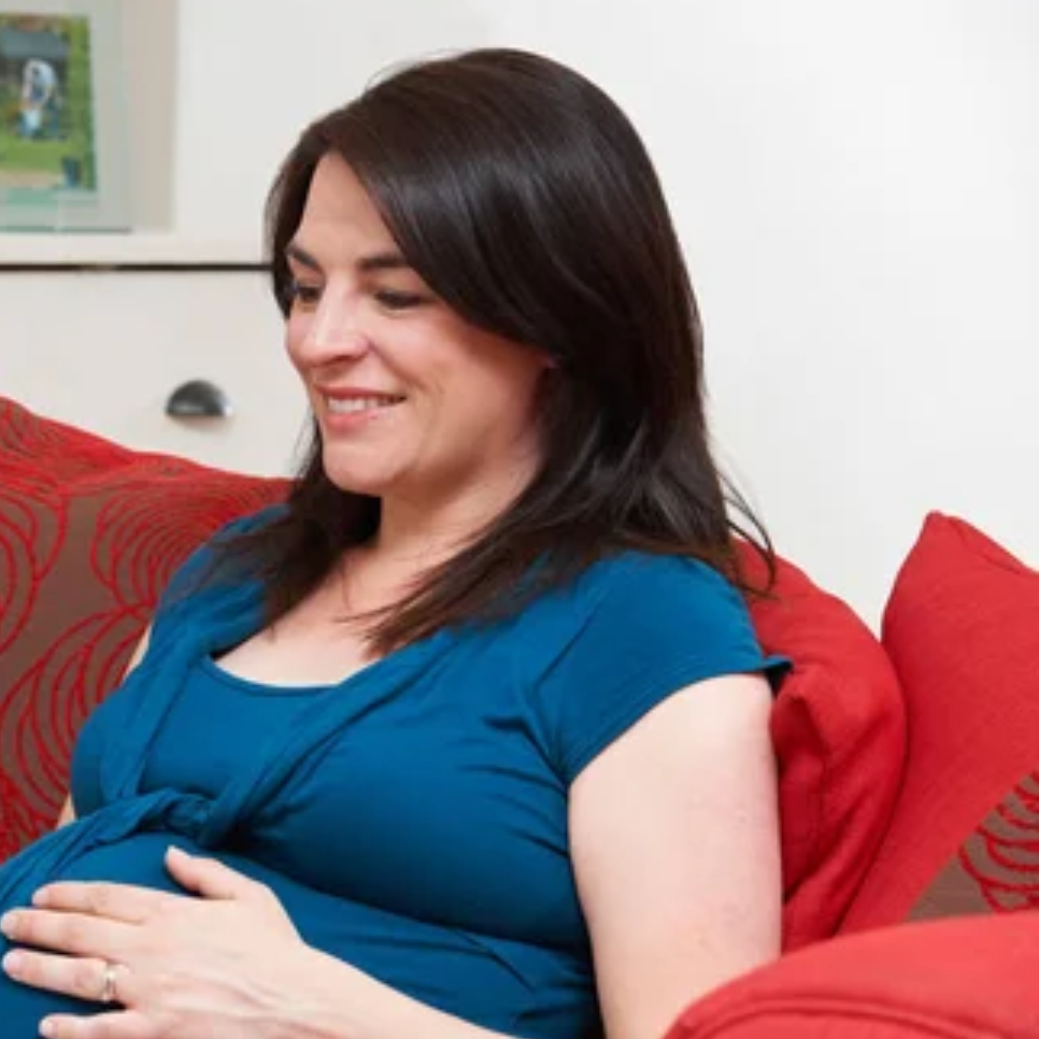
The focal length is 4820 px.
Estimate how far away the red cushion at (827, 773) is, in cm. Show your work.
Endpoints: (790, 562), (829, 938)
Physical size ≈ 18.1 cm
Size in pixels = √((829 − 790)² + (938 − 562)²) = 378 px
Distance = focal length × physical size ÷ size in pixels = 4820 × 18.1 ÷ 378 = 230.8 cm
